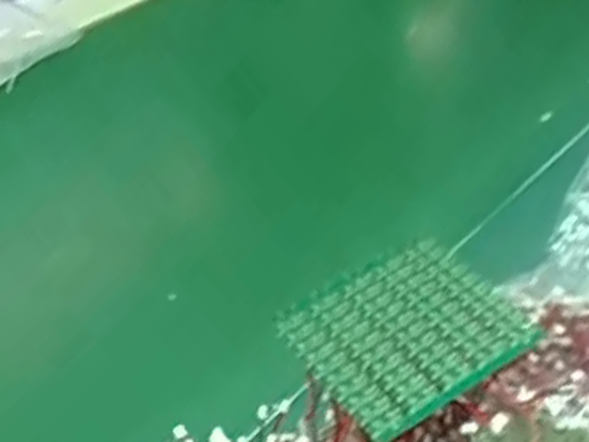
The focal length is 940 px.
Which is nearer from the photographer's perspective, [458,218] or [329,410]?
[329,410]

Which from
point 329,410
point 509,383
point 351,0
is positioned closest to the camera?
point 329,410

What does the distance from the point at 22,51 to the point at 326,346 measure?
472mm

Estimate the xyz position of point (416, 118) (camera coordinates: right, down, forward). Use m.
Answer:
(0.180, -0.151, 1.381)

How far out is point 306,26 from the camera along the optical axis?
131.7cm

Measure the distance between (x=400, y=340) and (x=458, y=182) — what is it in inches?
40.41

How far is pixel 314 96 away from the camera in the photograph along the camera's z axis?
1.385 m

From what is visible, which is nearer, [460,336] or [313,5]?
[460,336]

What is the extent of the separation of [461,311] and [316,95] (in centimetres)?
100.9

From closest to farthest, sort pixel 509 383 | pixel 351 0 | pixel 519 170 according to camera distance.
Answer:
pixel 509 383 < pixel 351 0 < pixel 519 170

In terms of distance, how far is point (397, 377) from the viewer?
37.7cm

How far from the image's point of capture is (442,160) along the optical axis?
1.410 meters

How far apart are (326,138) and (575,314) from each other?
969mm

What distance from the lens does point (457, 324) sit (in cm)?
39.5

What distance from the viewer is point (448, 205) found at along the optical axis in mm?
1414

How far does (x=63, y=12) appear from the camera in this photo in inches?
34.52

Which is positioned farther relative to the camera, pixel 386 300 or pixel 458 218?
pixel 458 218

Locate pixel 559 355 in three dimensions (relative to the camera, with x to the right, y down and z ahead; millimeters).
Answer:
(128, 65, 450)

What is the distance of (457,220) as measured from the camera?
1.426 meters

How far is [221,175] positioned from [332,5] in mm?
333

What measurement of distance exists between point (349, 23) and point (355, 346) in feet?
3.204

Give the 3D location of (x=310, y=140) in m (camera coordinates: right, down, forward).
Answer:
(0.024, -0.121, 1.414)

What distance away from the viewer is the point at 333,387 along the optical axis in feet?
1.250
